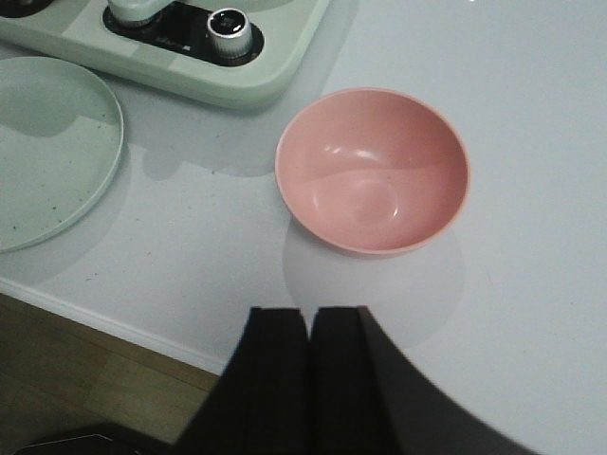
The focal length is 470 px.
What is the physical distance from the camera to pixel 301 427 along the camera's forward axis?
7.3cm

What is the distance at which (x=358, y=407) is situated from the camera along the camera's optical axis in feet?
0.26

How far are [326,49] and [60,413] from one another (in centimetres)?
97.7

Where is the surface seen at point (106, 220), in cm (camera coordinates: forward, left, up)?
(36.5, 15.1, -0.3)

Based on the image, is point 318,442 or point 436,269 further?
point 436,269

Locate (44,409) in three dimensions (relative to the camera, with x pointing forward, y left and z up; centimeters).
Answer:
(101.8, 55.5, -41.6)

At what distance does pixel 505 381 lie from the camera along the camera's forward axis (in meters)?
0.32

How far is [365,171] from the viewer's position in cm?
37.0

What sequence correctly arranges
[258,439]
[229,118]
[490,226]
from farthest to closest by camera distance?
[229,118]
[490,226]
[258,439]

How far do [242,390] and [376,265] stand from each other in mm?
281

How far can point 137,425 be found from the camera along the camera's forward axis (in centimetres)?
100.5

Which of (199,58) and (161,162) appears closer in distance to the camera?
(199,58)

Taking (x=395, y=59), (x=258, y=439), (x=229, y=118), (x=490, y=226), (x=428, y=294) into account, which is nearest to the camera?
(x=258, y=439)

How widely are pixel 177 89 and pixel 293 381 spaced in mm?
337

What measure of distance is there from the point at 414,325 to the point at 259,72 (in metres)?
0.22

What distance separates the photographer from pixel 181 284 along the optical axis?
1.133 feet

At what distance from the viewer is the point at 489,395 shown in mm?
314

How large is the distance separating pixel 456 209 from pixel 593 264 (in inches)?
5.00

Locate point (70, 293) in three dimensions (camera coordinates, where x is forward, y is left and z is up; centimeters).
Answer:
(34.0, 16.6, -5.6)

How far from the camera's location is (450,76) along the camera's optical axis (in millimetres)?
436

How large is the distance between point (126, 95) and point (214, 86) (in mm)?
110

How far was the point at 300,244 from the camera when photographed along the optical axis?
1.185 feet
